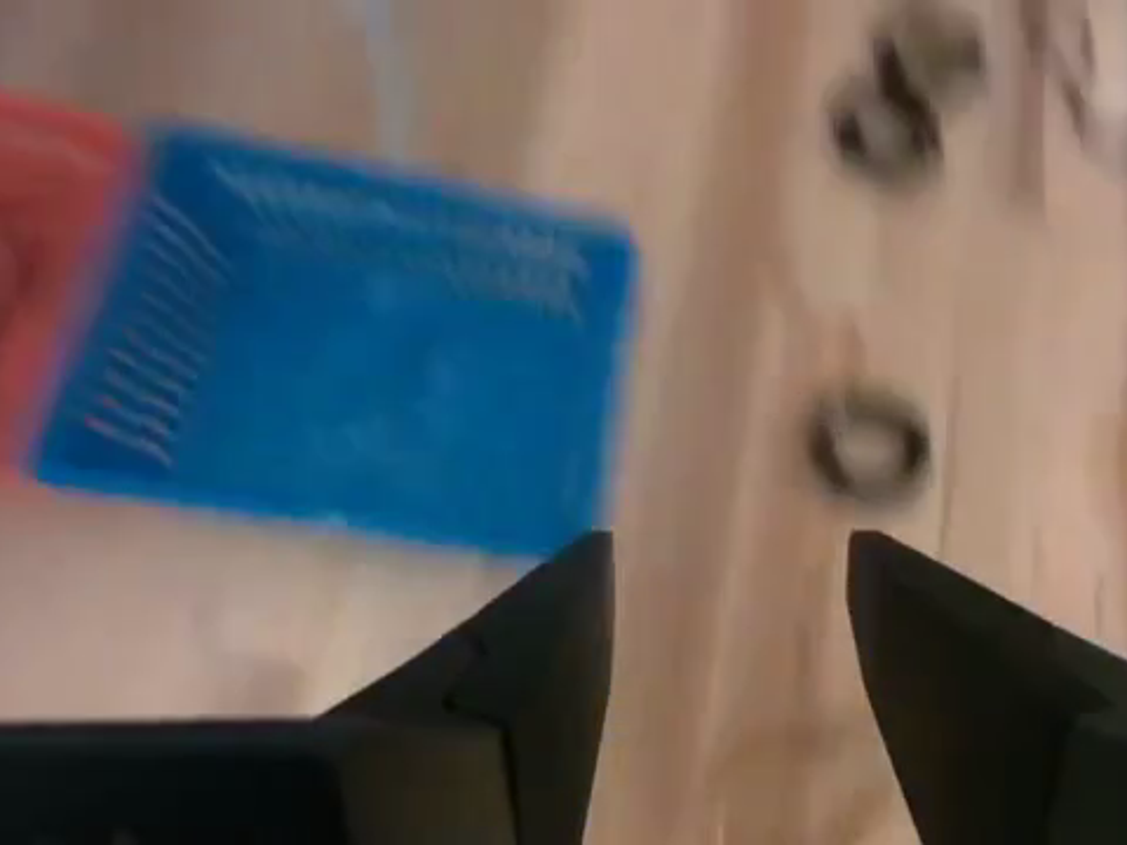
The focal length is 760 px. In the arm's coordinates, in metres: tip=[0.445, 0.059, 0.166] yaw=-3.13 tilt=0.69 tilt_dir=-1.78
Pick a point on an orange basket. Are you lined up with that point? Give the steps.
Orange basket: pixel (22, 160)
Going straight down, the gripper lands at: (615, 632)
Gap right in the image ≈ -0.201 m
Gap up in the image ≈ 0.142 m
Image right, in the arm's axes = (cos(yaw), sin(yaw)) = (cos(-3.13), sin(-3.13)) = (-1.000, -0.012)
Image up, in the arm's axes = (-sin(yaw), cos(yaw)) = (0.012, -1.000)
Move = gap right × image right + gap up × image up = -0.201 × (-1.000, -0.012) + 0.142 × (0.012, -1.000) = (0.203, -0.140) m
New position = tip + move = (0.445, 0.059) + (0.203, -0.140) = (0.648, -0.081) m
Distance to move = √(0.203² + (-0.140)²) = 0.247 m
Lined up (within 0.02 m)? 0.247 ≥ 0.02, so no
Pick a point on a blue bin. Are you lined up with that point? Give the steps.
Blue bin: pixel (351, 353)
Going straight down, the gripper lands at: (615, 632)
Gap right in the image ≈ -0.101 m
Gap up in the image ≈ 0.097 m
Image right, in the arm's axes = (cos(yaw), sin(yaw)) = (cos(-3.13), sin(-3.13)) = (-1.000, -0.012)
Image up, in the arm's axes = (-sin(yaw), cos(yaw)) = (0.012, -1.000)
Move = gap right × image right + gap up × image up = -0.101 × (-1.000, -0.012) + 0.097 × (0.012, -1.000) = (0.102, -0.096) m
New position = tip + move = (0.445, 0.059) + (0.102, -0.096) = (0.547, -0.037) m
Distance to move = √(0.102² + (-0.096)²) = 0.140 m
Lined up (within 0.02 m)? 0.140 ≥ 0.02, so no
